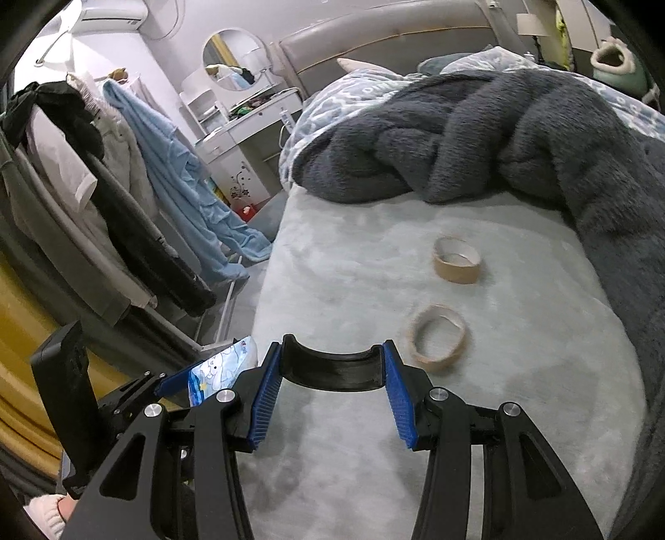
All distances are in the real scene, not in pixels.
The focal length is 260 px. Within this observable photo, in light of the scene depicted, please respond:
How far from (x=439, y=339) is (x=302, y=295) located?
172mm

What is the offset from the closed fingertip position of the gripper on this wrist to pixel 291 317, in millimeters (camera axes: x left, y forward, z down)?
(48, 164, 7)

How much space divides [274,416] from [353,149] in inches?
13.33

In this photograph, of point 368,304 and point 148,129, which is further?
point 148,129

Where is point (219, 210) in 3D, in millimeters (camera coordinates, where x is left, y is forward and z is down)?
(591, 1212, -361)

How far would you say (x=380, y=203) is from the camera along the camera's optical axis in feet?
1.218

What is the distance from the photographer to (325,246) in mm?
354

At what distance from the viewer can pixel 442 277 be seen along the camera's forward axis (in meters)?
0.232

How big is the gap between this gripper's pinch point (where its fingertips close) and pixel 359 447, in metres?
0.098

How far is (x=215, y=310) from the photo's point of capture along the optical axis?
1185 millimetres

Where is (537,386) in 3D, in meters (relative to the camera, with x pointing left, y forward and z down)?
(-0.151, 0.129, 0.078)

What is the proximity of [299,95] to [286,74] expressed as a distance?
0.228 meters

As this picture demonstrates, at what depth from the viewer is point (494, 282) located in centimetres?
20.4

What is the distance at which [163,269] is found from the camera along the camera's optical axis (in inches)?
22.95

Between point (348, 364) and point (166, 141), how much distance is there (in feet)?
3.473

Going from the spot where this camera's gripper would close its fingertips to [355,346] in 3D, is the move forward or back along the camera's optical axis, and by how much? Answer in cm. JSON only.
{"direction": "forward", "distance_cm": 9.7}

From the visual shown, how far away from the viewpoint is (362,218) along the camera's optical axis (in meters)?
0.362

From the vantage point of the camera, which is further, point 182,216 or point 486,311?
point 182,216

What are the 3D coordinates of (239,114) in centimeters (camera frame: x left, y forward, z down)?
(61.6, 135.0, -109.9)

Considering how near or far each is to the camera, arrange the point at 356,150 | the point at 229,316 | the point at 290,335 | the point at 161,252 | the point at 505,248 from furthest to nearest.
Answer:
1. the point at 229,316
2. the point at 161,252
3. the point at 356,150
4. the point at 505,248
5. the point at 290,335

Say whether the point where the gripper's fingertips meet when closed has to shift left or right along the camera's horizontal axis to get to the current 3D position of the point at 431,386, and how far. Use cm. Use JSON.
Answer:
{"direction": "right", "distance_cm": 3.5}

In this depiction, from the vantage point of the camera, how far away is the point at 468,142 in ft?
0.761

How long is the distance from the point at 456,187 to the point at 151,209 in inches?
43.74

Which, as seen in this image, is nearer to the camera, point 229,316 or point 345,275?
point 345,275

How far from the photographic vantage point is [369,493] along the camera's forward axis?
0.435ft

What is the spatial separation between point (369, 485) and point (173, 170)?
1153mm

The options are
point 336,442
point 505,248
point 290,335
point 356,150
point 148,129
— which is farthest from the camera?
point 148,129
